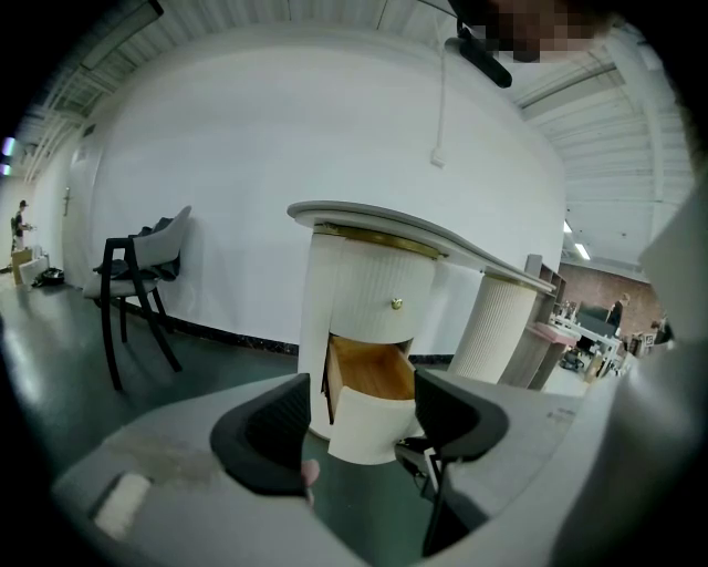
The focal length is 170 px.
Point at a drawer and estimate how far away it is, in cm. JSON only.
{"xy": [374, 275], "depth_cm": 34.6}
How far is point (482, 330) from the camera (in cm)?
66.8
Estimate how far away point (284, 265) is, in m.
0.80
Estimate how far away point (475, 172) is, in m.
0.83
